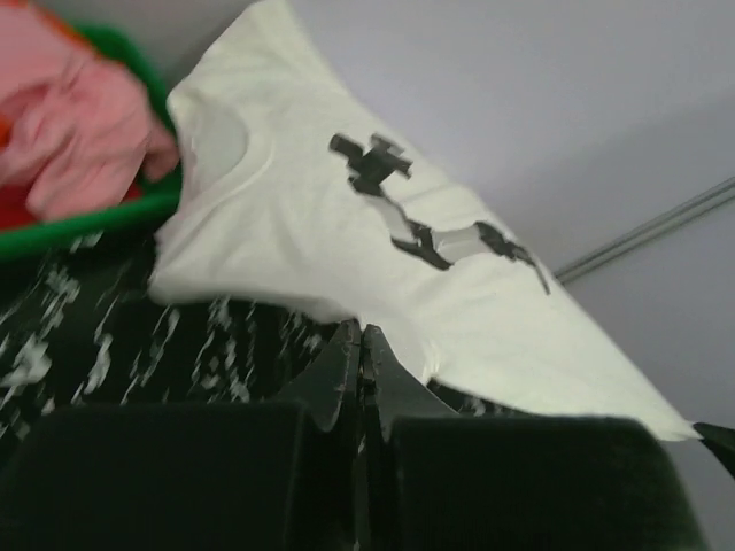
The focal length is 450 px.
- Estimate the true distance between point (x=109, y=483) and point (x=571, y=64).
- Looks like 72.3 cm.
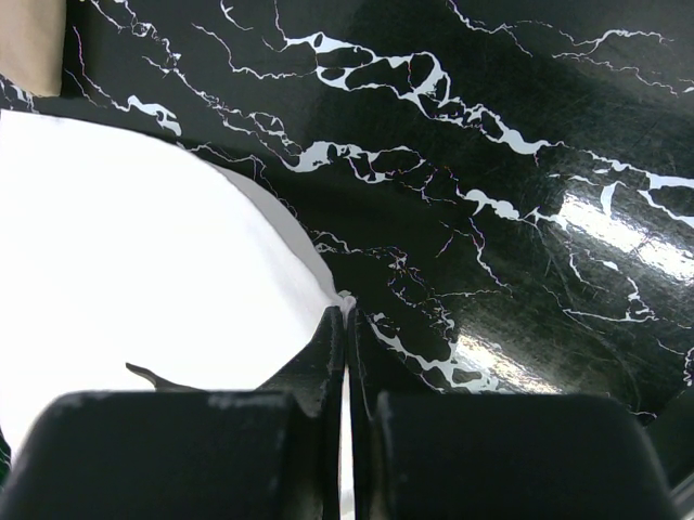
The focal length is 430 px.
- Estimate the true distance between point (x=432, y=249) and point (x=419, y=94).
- Looks like 8.4 cm.
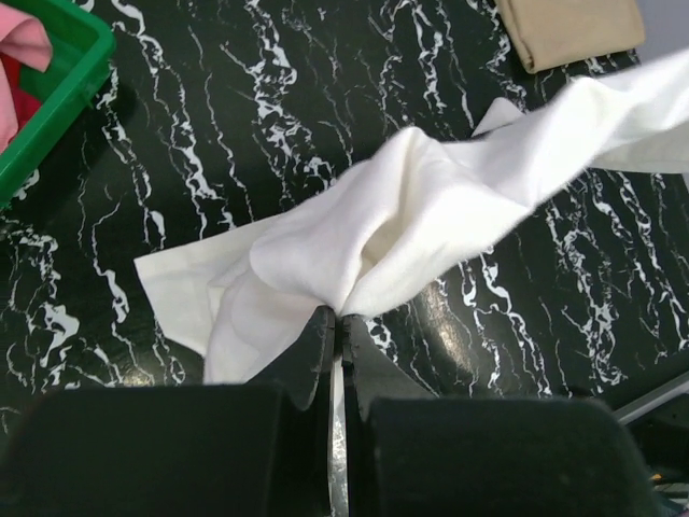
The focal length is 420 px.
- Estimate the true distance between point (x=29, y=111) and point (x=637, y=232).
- Looks like 76.7 cm.
